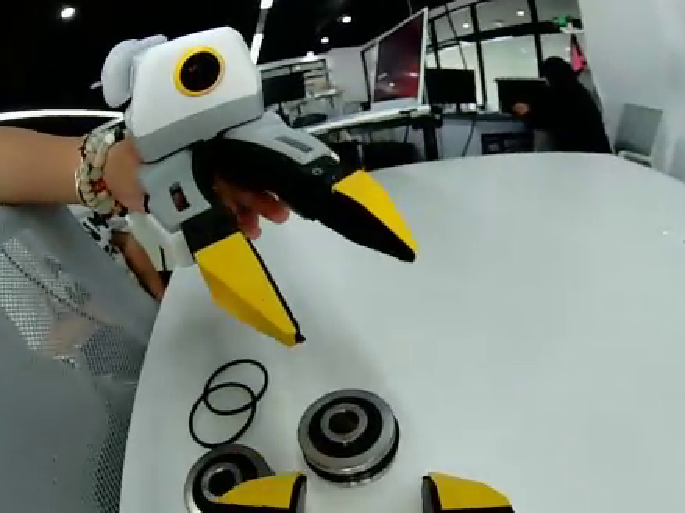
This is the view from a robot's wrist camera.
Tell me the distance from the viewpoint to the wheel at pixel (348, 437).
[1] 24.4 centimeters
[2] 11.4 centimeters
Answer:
2
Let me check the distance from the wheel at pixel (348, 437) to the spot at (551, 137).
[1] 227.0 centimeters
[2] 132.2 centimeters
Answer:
1
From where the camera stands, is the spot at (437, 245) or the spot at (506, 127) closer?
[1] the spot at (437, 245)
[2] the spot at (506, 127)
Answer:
1
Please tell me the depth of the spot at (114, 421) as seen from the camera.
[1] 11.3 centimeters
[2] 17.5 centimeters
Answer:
2
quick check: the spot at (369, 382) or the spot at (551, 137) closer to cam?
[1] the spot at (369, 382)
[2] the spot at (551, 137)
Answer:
1
